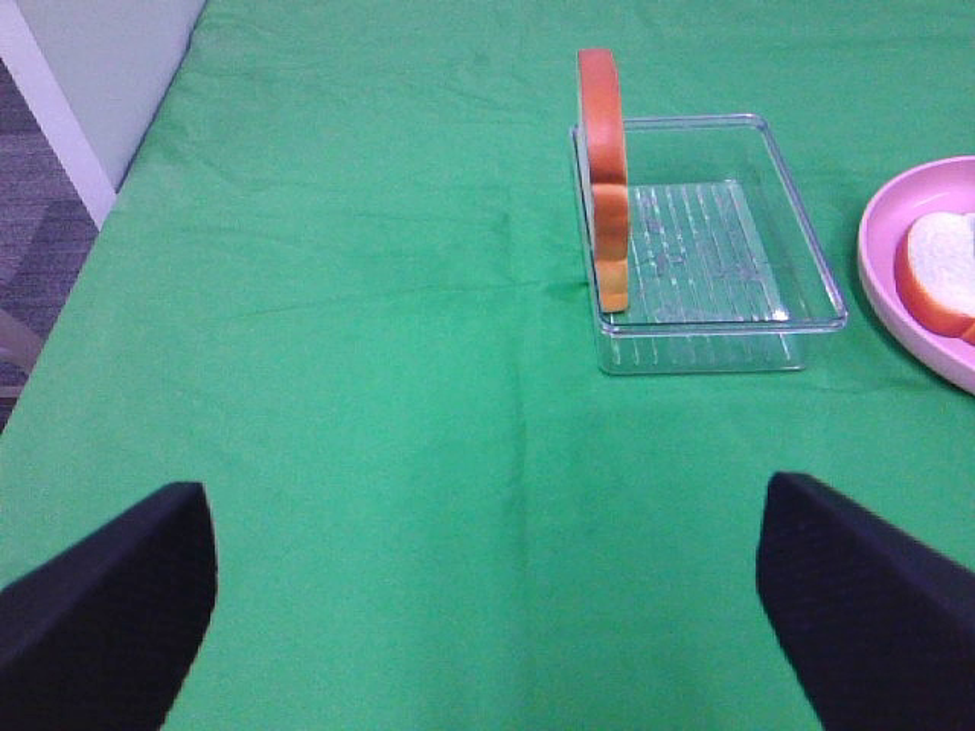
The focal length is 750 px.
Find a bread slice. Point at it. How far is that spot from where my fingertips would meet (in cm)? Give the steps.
Where the fingertips would meet: at (483, 529), depth ≈ 12.1 cm
Bread slice: at (600, 105), depth ≈ 39.9 cm
Forward = object depth − fingertip depth = 39.9 − 12.1 = 27.8 cm
Right of the fingertips ≈ 6.2 cm
Down from the fingertips ≈ -15.1 cm
Distance = √(forward² + right² + down²) = √(27.8² + 6.2² + (-15.1)²) = 32.2 cm
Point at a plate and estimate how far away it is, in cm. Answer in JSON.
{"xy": [942, 183], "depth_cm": 51.1}
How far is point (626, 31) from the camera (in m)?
0.698
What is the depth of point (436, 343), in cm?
46.5
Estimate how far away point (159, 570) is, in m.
0.102
